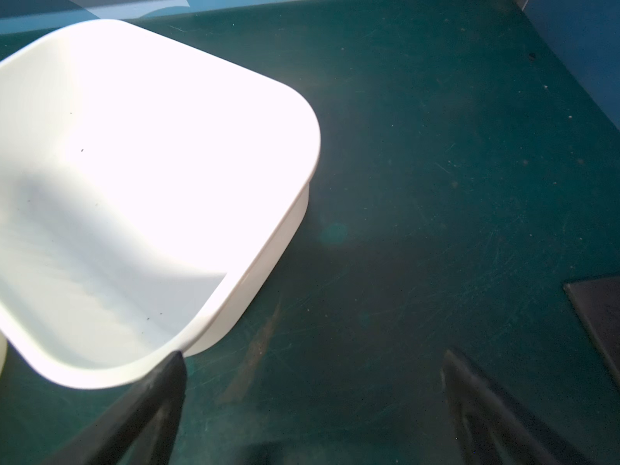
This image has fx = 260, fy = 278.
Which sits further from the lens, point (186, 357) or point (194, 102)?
point (194, 102)
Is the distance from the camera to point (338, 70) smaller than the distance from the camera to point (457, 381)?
no
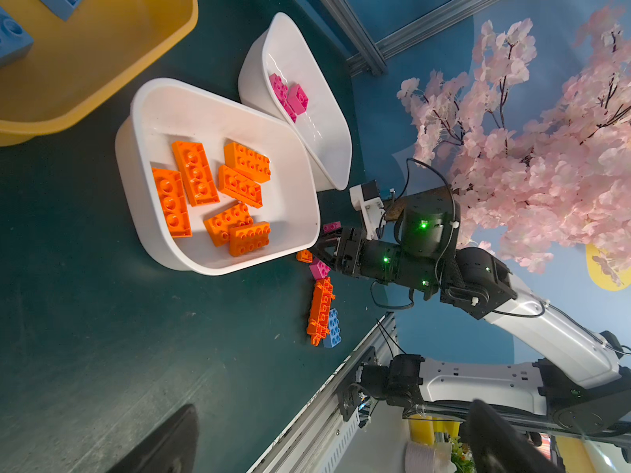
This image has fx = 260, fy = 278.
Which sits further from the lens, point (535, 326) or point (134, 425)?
point (535, 326)
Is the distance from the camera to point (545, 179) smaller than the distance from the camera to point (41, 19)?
no
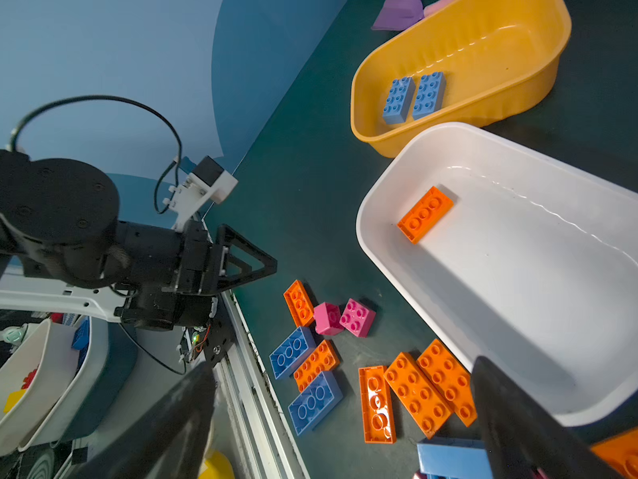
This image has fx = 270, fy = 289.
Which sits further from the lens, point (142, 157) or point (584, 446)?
point (142, 157)
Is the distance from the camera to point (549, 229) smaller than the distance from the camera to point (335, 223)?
yes
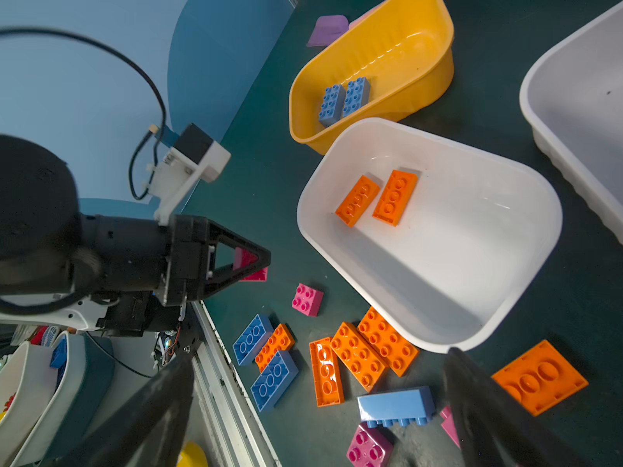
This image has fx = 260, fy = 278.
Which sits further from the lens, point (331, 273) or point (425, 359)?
point (331, 273)
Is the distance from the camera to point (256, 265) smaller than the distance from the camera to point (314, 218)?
yes
